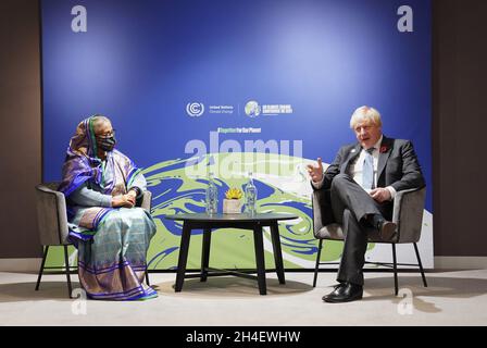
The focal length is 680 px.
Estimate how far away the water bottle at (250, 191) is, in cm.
484.0
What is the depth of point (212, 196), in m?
4.863
